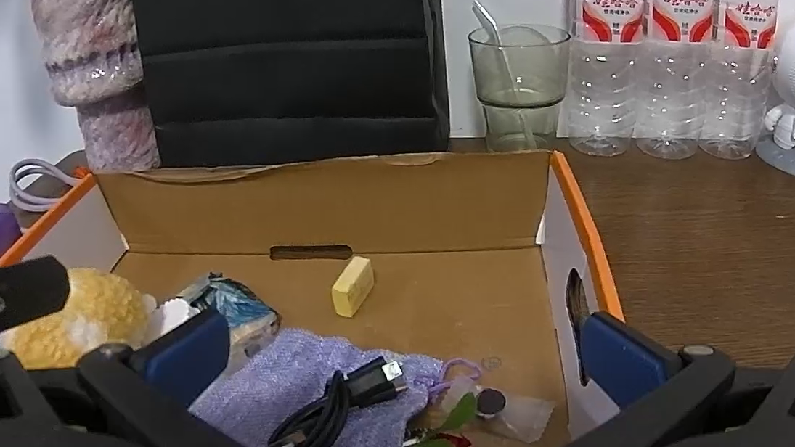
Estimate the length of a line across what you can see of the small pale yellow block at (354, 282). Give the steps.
Real size ≈ 3.6 cm
Opposite edges: (335, 312), (370, 260)
Size in the image = √((370 - 335)² + (312 - 260)²) = 63 px
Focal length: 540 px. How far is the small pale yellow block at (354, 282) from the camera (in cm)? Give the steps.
Depth = focal length × real size / size in the image = 540 × 3.6 / 63 = 30.9 cm
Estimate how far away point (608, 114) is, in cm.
44.1
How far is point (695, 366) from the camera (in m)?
0.080
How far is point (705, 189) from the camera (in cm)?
39.4
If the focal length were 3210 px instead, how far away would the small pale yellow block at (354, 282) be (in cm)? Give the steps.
Depth = focal length × real size / size in the image = 3210 × 3.6 / 63 = 183.4 cm
